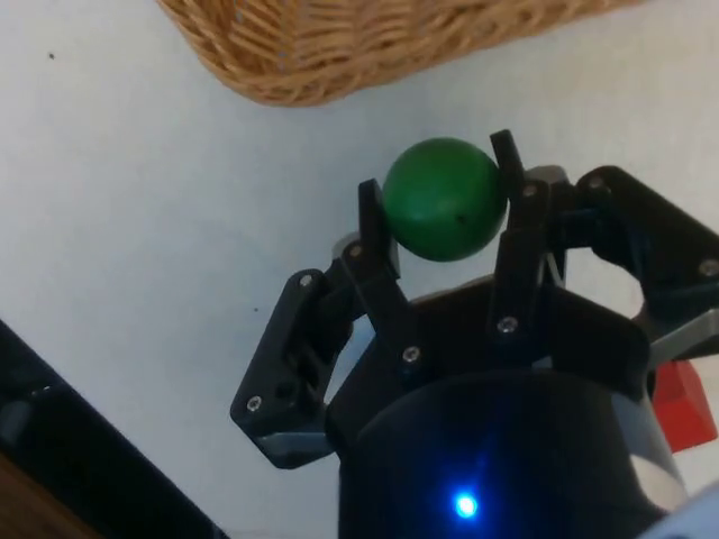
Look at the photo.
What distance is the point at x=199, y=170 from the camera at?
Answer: Around 0.370 m.
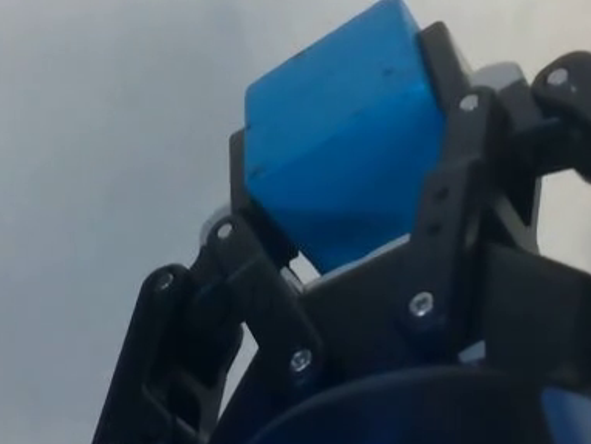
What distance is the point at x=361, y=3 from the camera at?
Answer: Around 0.390 m.
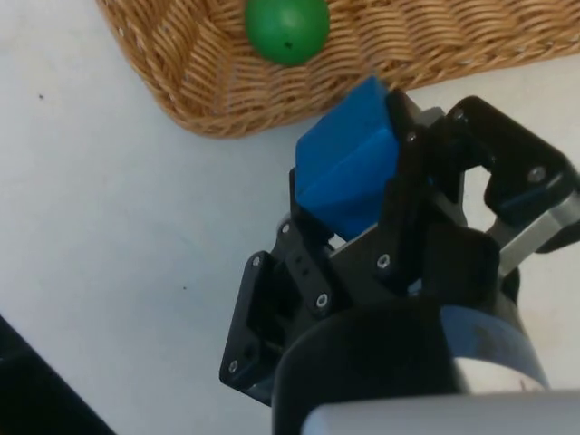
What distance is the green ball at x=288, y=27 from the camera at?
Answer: Around 0.271 m.
